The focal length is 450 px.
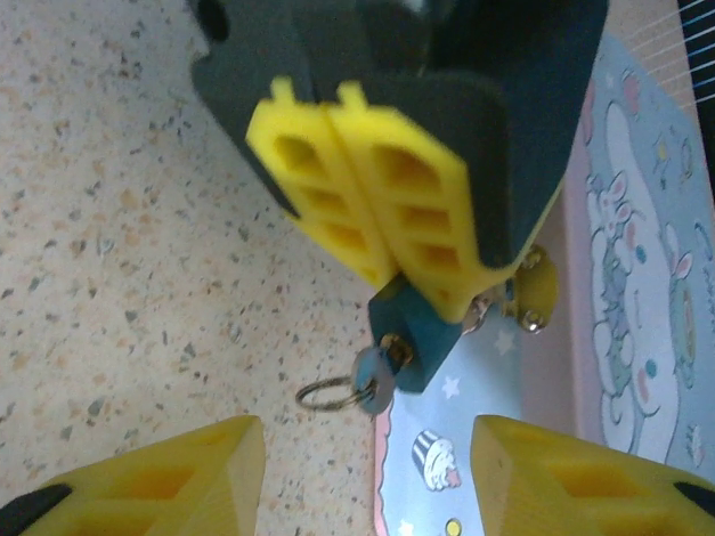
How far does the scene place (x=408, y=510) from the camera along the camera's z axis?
0.152 metres

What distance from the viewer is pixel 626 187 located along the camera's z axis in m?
0.139

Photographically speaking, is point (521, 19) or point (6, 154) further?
point (6, 154)

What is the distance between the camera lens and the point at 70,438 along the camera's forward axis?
103mm

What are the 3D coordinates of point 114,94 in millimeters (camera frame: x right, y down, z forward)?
(-65, -47, 119)

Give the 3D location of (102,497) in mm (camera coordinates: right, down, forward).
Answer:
(-36, 32, 62)

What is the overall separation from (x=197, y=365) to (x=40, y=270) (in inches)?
1.75

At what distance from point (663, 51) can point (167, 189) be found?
0.527 meters

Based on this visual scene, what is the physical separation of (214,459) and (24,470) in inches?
2.26

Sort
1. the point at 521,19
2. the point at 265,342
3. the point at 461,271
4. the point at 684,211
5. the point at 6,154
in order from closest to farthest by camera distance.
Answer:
1. the point at 521,19
2. the point at 461,271
3. the point at 6,154
4. the point at 265,342
5. the point at 684,211

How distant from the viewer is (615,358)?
0.387ft

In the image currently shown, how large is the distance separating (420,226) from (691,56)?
0.631m

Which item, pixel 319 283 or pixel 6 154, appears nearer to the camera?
pixel 6 154

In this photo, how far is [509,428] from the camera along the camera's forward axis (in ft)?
0.267

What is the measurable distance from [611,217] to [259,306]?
108 millimetres

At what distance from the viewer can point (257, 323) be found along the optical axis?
13.6 centimetres

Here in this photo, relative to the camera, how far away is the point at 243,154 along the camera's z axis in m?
0.081

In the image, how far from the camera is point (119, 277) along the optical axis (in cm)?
11.4

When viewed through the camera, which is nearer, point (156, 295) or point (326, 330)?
point (156, 295)

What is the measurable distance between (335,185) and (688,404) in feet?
0.491

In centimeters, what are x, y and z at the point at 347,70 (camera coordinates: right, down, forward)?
(-0.1, -2.3, 5.1)

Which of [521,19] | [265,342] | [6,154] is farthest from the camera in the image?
[265,342]

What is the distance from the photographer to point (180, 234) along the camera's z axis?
0.412 ft
